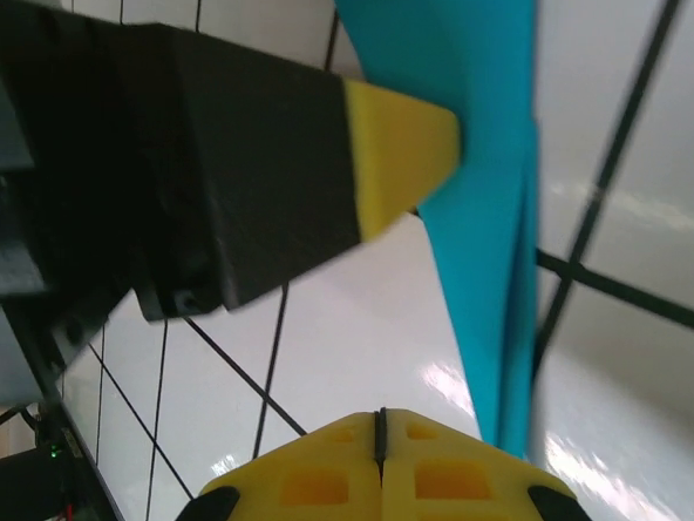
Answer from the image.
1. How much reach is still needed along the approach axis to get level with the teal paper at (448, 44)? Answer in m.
0.068
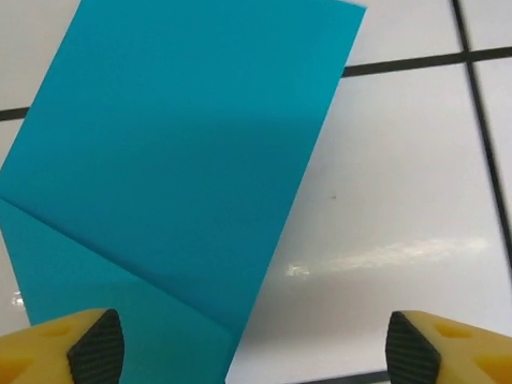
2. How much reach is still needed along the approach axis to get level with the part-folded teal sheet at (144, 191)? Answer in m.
0.053
